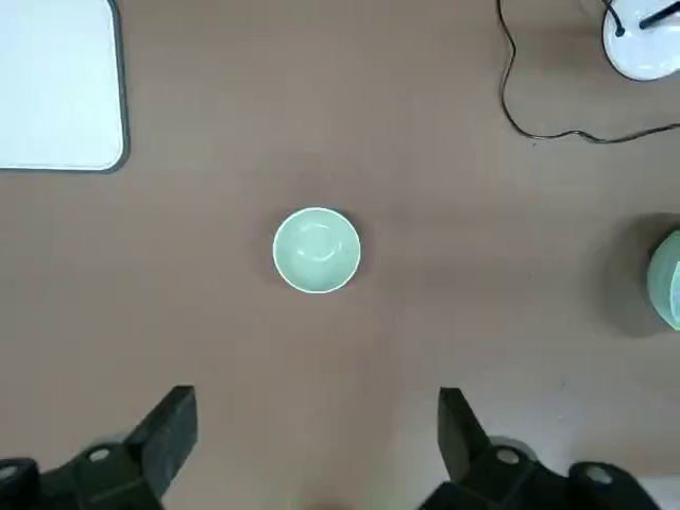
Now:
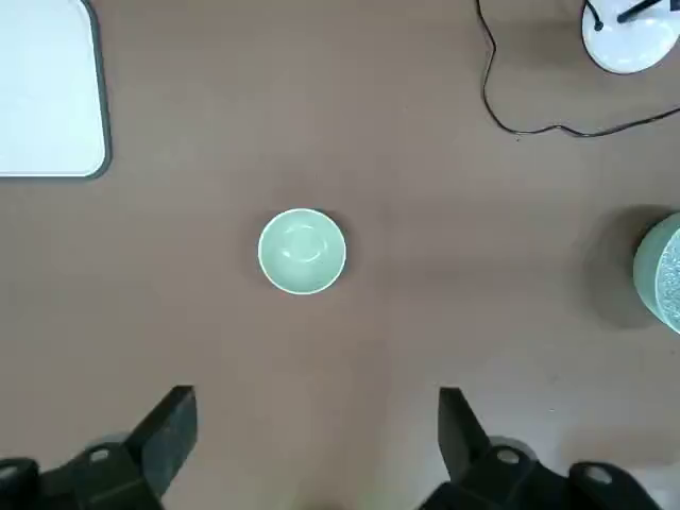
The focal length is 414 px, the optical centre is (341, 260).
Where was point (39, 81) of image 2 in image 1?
[61, 74]
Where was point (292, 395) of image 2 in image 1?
[302, 394]
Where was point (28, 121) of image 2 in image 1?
[48, 114]
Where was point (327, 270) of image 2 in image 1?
[341, 269]
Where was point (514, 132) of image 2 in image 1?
[531, 136]
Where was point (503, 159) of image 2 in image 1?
[519, 163]
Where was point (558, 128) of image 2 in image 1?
[576, 133]
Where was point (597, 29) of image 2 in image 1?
[618, 34]
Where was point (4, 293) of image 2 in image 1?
[19, 284]
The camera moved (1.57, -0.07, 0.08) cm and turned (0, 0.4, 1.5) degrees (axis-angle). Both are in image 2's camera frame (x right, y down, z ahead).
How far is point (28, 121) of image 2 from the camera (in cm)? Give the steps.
In image 1: (48, 114)
Lens distortion: small
With the camera's turn undone = (48, 114) rotated by (0, -0.4, -1.5) degrees = (40, 121)
Shift in x = 40 - 28 = 12 px
Pixels from centre = 40 - 341 = -301 px
Depth = (focal length · move right - pixels from centre · move ahead) / shift = (414 · 1.57 - (-301) · 0.08) / 12 = (649.98 - (-24.08)) / 12 = 674.06 / 12 = 56.2 cm
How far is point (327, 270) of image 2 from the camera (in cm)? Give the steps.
In image 1: (341, 269)
Lens distortion: small
With the camera's turn undone = (341, 269) rotated by (0, -0.4, -1.5) degrees = (338, 269)
Shift in x = 338 - 327 = 11 px
Pixels from centre = 338 - 341 = -3 px
Depth = (focal length · move right - pixels from centre · move ahead) / shift = (414 · 1.57 - (-3) · 0.08) / 11 = (649.98 - (-0.24)) / 11 = 650.22 / 11 = 59.1 cm
